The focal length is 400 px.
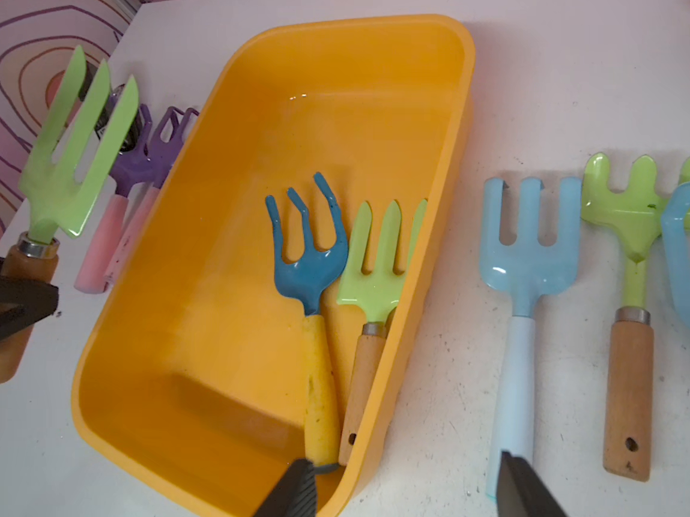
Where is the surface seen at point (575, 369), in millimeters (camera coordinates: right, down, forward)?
(148, 66, 238)

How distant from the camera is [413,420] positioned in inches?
10.91

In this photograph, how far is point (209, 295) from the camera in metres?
0.41

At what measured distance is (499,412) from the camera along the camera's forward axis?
231 millimetres

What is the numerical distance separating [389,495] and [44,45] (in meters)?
0.78

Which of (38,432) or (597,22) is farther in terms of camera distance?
(38,432)

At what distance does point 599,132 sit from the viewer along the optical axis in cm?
28.2

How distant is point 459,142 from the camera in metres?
0.28

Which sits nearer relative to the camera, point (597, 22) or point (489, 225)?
point (489, 225)

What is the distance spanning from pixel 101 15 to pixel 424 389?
788 mm

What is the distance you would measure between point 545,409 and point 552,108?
8.72 inches

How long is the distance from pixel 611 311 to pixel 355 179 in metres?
0.23

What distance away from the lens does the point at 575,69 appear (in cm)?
31.1

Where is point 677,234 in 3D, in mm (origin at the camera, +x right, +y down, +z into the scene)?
(211, -14, 225)

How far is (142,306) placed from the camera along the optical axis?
380mm

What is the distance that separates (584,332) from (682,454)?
0.08m

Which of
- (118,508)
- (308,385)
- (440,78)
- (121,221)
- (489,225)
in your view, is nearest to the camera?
(489,225)

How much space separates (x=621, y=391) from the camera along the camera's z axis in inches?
8.09

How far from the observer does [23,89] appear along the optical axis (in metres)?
0.68

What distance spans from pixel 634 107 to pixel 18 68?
808 mm

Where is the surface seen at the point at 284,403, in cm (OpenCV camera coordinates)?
(-4.3, 10.5, 32.9)

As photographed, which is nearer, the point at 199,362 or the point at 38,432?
the point at 199,362

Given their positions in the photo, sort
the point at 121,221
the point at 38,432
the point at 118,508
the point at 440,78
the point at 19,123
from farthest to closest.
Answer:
the point at 19,123 → the point at 121,221 → the point at 38,432 → the point at 118,508 → the point at 440,78
